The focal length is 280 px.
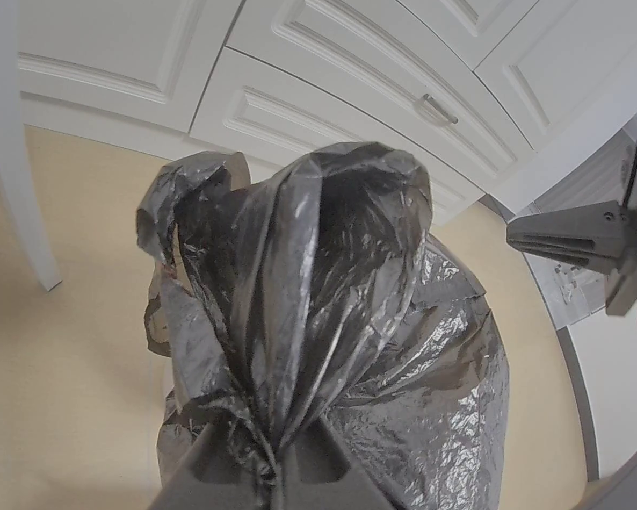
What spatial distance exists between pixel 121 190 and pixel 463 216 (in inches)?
59.68

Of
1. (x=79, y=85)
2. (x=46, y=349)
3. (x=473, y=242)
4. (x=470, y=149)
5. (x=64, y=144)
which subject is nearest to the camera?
(x=46, y=349)

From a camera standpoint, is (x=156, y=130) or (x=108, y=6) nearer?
(x=108, y=6)

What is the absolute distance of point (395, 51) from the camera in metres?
0.38

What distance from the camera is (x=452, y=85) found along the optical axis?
1.465ft

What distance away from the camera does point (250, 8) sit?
0.926 feet

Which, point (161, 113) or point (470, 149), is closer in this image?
point (161, 113)

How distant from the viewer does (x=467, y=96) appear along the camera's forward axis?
47.0 centimetres

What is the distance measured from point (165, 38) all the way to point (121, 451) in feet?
1.81

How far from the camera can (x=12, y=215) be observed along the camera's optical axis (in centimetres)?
14.4

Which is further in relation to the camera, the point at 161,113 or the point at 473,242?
the point at 473,242

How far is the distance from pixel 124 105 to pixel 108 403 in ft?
1.49

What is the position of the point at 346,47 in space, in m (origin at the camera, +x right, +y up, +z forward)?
(0.053, 0.312, 0.360)

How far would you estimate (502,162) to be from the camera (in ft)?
2.17

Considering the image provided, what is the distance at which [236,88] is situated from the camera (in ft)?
1.26

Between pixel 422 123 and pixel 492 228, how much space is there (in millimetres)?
1528

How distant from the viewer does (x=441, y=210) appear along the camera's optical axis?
81.6 centimetres

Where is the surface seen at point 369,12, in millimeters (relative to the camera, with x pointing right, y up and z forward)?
(88, 342, 316)

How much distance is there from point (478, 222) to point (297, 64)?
5.017 ft

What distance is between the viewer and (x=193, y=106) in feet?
1.29

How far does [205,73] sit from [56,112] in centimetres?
29.4

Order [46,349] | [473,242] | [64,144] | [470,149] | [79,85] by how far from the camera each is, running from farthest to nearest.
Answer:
[473,242]
[470,149]
[64,144]
[79,85]
[46,349]

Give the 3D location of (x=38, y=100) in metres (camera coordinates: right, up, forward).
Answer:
(-0.474, 0.264, 0.284)
